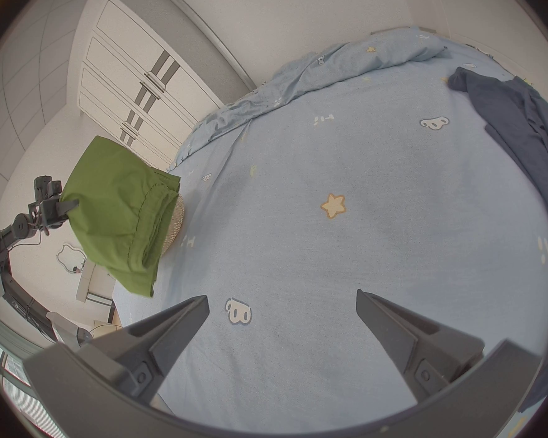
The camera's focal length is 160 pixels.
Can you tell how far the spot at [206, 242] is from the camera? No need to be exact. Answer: About 13 inches.
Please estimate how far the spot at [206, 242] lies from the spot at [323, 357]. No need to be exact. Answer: About 12 inches.
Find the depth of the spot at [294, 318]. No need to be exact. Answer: About 7 inches.
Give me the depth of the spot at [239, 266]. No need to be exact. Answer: About 10 inches.
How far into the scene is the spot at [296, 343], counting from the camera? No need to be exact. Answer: About 6 inches.
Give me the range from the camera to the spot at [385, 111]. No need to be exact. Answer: About 9 inches.
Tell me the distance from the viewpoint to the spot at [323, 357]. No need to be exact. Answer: About 5 inches.
